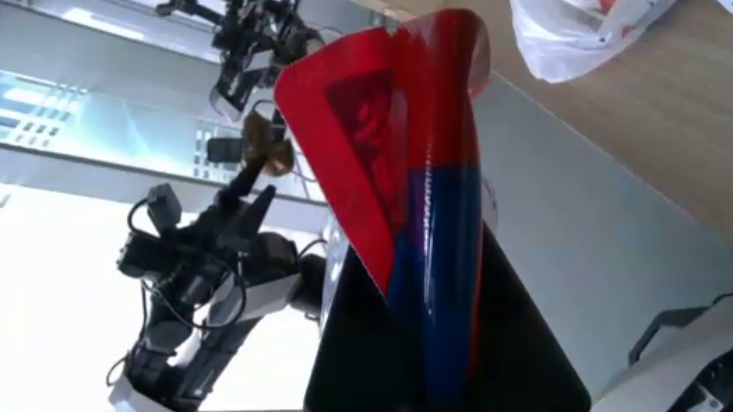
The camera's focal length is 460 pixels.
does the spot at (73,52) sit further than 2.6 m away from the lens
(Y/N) Y
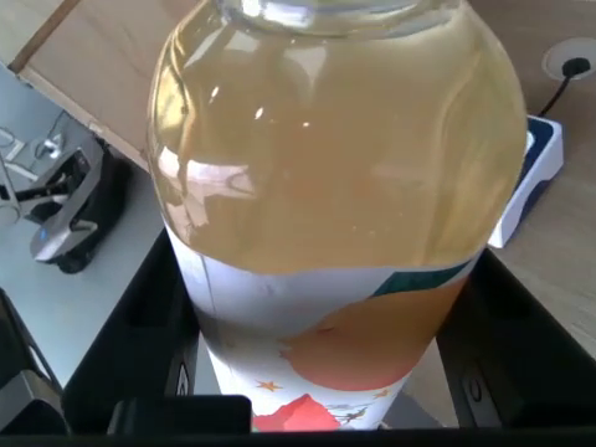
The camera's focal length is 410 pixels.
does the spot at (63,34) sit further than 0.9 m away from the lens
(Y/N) N
